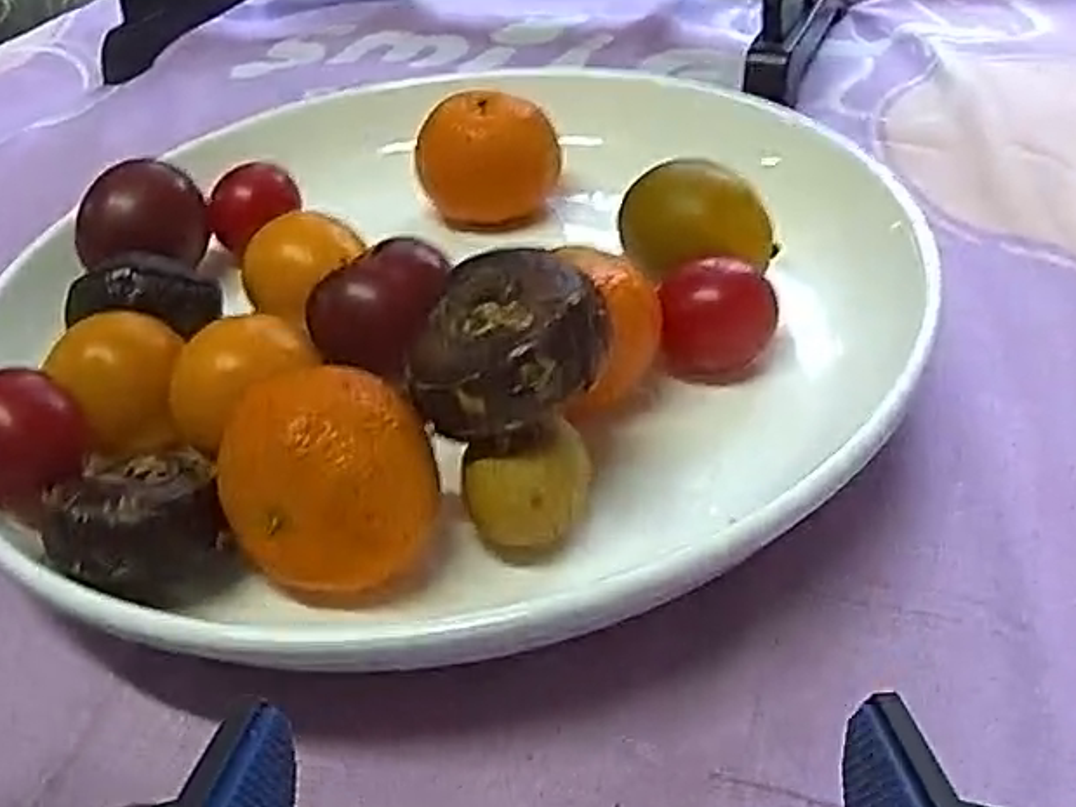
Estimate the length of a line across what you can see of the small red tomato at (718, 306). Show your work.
Real span ≈ 2.9 cm
Endpoints: (717, 256), (721, 379)
Span in the image = √((721 − 717)² + (379 − 256)²) = 123 px
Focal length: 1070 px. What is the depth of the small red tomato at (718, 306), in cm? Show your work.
Depth = focal length × real span ÷ span in the image = 1070 × 2.9 ÷ 123 = 25.2 cm
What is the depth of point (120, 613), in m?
0.174
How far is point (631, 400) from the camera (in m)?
0.257
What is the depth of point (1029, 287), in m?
0.291
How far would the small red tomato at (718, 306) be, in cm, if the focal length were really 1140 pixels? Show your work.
Depth = focal length × real span ÷ span in the image = 1140 × 2.9 ÷ 123 = 26.9 cm
